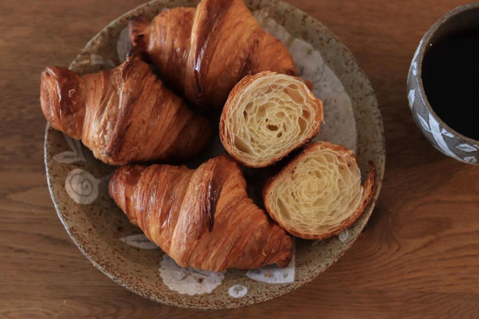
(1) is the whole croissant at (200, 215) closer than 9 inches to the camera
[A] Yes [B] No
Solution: [B]
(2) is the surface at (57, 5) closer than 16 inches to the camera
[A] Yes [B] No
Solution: [B]
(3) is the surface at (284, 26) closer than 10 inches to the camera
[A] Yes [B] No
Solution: [B]
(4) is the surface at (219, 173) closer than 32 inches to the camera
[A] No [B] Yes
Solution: [B]
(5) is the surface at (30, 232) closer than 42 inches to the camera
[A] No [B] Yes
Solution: [B]
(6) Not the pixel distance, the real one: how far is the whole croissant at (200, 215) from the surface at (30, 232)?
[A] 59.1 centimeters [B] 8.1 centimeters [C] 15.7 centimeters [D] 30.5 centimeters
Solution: [C]
